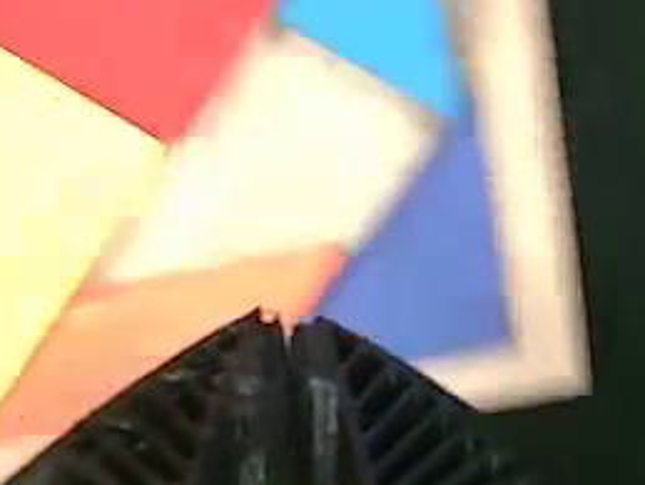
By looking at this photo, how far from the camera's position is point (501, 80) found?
0.195 m

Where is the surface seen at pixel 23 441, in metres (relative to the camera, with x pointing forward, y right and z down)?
(0.218, -0.056, 0.038)

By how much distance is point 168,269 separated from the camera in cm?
20.7

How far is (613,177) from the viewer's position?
206 millimetres

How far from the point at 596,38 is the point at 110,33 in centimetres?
8.3

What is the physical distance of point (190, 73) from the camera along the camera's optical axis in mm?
190

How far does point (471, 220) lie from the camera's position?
20.5 cm

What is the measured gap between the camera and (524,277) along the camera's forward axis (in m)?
0.211

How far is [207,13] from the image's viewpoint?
0.185 meters

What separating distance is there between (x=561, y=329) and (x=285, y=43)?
0.254 feet

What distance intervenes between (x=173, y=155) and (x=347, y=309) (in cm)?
4.3

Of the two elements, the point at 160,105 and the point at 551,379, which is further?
the point at 551,379

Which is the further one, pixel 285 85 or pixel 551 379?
pixel 551 379

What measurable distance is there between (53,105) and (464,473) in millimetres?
113

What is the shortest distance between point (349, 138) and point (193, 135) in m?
0.027

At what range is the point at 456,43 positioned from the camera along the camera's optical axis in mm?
191

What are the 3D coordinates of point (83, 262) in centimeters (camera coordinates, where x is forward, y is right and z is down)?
(20.5, -4.3, 0.4)

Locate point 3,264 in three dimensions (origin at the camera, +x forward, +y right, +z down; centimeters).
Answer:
(20.4, -5.6, 0.4)

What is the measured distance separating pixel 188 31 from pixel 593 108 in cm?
7.3

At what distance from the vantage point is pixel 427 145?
19.8 centimetres
